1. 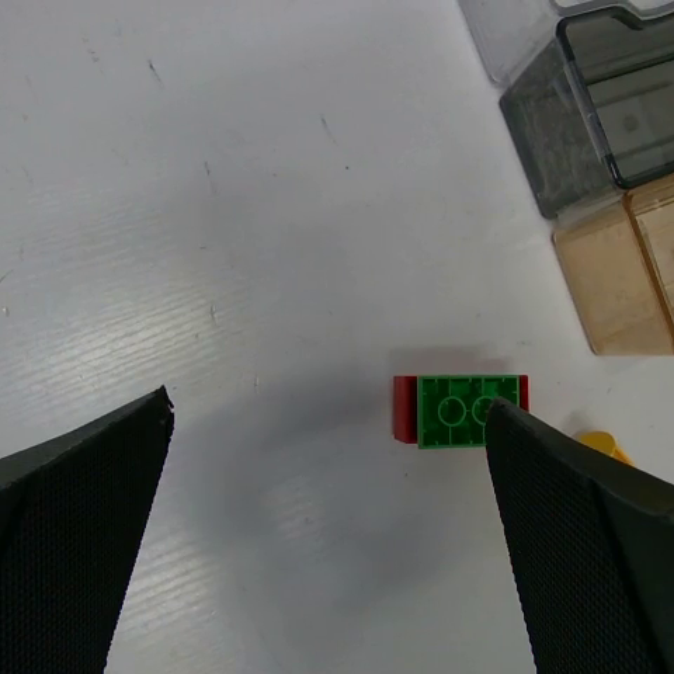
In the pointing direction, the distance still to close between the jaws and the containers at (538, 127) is 0.18 metres.
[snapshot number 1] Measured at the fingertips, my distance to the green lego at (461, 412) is 0.11 metres.
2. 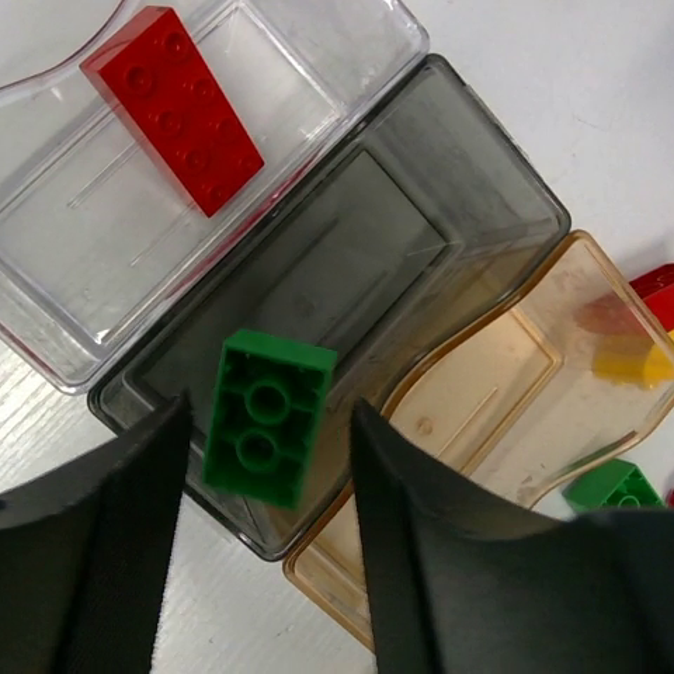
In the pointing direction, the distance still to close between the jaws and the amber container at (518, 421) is 0.06 metres.
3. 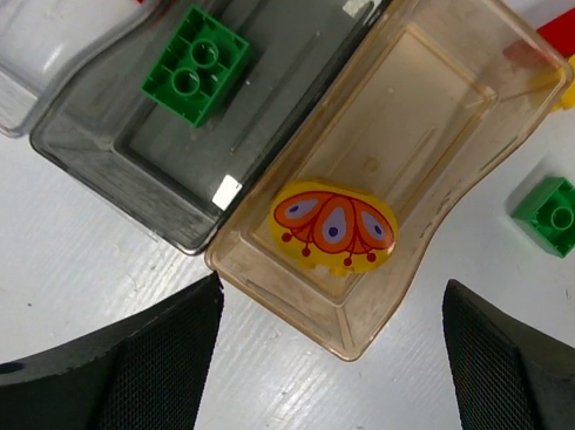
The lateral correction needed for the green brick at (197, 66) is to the left.
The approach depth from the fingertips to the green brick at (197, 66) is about 0.12 metres.
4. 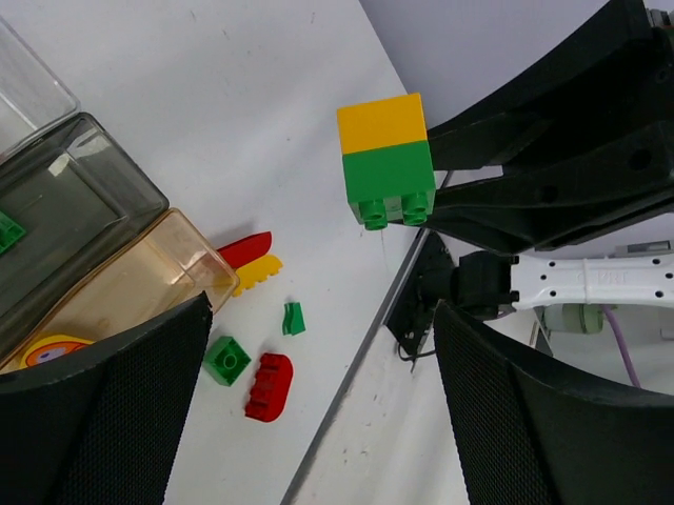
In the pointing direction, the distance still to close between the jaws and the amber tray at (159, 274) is 0.13 metres.
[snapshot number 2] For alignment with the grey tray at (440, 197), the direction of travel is right.
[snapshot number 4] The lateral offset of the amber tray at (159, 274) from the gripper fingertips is 0.15 metres left.
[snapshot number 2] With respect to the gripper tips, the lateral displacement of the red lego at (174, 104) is 0.03 metres left.
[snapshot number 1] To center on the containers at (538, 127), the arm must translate right.
